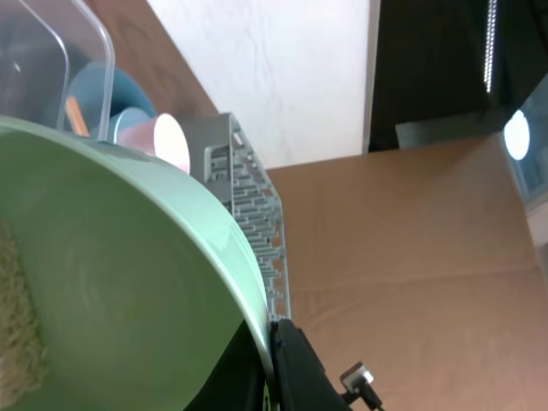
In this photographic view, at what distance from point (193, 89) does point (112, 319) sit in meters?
0.691

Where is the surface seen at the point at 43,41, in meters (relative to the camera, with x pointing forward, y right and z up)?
(0.258, -0.164, 0.117)

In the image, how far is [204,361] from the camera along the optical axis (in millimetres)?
121

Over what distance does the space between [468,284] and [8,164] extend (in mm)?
1148

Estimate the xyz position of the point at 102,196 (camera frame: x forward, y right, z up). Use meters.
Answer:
(0.108, -0.051, 0.003)

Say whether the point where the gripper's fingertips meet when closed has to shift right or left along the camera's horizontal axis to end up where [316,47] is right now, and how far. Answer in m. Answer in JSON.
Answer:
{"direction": "right", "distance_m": 0.088}

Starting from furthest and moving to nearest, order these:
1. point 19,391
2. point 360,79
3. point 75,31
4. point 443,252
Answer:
1. point 443,252
2. point 360,79
3. point 75,31
4. point 19,391

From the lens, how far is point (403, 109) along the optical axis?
1054 millimetres

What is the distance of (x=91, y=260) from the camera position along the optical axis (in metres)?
0.118

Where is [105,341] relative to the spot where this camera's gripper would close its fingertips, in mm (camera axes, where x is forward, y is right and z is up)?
(32, -55, -14)

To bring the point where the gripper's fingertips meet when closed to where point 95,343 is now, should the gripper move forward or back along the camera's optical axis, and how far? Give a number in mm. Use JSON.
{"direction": "forward", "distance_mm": 32}

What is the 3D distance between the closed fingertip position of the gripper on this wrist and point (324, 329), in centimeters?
104.2

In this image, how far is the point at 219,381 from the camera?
0.061m

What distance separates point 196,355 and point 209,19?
64.3 centimetres

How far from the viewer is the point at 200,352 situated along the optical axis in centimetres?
12.1

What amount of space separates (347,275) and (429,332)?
0.870ft

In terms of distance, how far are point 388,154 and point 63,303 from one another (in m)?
1.195

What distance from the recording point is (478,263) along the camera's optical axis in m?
1.056

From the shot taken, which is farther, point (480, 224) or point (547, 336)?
point (480, 224)

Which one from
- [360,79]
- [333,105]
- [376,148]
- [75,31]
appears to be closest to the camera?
[75,31]

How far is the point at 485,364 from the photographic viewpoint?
3.185 ft

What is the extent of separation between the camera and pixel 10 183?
10.6 centimetres

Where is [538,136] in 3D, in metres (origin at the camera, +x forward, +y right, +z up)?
(2.783, 1.957, 0.512)

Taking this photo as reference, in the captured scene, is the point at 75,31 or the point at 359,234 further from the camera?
the point at 359,234

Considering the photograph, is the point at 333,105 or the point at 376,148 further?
the point at 376,148

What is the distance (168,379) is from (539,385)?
1138 millimetres

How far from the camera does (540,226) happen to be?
268.9cm
